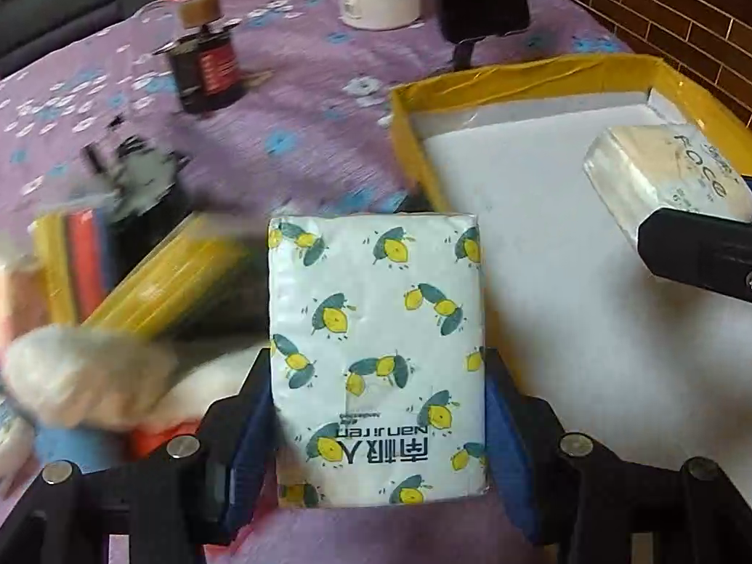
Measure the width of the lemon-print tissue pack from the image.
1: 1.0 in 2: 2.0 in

2: 2.0 in

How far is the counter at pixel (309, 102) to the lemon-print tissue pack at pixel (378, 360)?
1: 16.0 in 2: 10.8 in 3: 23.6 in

2: 10.8 in

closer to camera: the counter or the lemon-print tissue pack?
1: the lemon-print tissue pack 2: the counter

1: the lemon-print tissue pack

